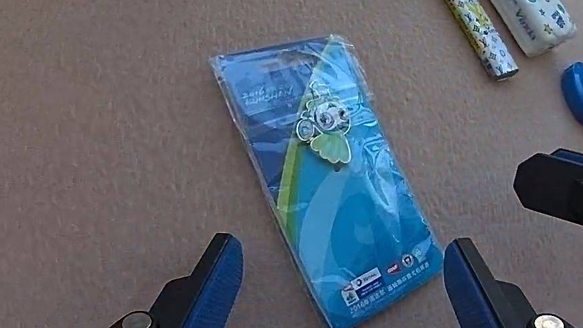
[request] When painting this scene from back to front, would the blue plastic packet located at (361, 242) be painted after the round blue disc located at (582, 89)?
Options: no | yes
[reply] yes
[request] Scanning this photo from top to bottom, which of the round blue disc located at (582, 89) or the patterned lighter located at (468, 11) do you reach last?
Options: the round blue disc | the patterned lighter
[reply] the round blue disc
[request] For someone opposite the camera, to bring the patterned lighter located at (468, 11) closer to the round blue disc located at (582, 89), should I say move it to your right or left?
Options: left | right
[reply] left
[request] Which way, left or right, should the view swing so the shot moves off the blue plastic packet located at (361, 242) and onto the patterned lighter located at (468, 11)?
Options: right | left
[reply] right
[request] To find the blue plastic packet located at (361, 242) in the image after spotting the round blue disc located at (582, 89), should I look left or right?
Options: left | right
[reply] left
